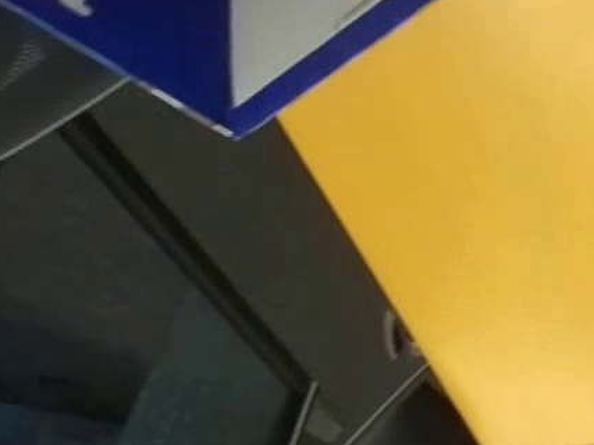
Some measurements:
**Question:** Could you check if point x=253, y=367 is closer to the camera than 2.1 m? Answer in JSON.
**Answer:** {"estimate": false}

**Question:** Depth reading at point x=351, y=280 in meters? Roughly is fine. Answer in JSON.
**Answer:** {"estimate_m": 3.3}

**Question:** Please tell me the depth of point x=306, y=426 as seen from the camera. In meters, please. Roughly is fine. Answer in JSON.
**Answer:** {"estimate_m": 4.9}

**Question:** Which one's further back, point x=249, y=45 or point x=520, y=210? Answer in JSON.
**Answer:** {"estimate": "point x=520, y=210"}

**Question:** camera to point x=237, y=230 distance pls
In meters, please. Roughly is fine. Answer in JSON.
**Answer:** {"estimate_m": 3.3}

